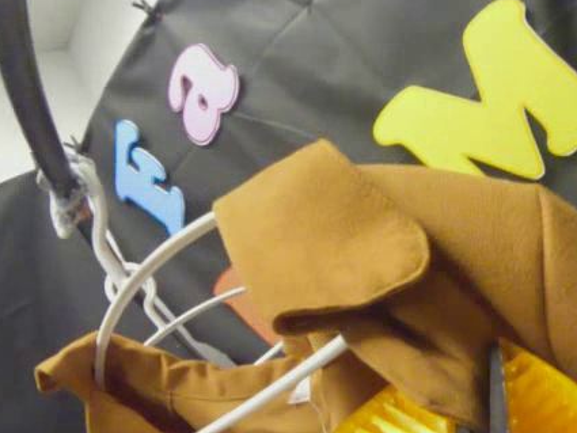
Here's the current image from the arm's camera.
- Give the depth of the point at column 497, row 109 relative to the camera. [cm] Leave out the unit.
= 60.8
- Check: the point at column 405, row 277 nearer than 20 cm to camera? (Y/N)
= Y
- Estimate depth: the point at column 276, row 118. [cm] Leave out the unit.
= 84.2
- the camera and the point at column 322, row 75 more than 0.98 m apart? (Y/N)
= N
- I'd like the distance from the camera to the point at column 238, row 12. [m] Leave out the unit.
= 0.871
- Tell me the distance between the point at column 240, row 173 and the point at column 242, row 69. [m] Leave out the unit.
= 0.240
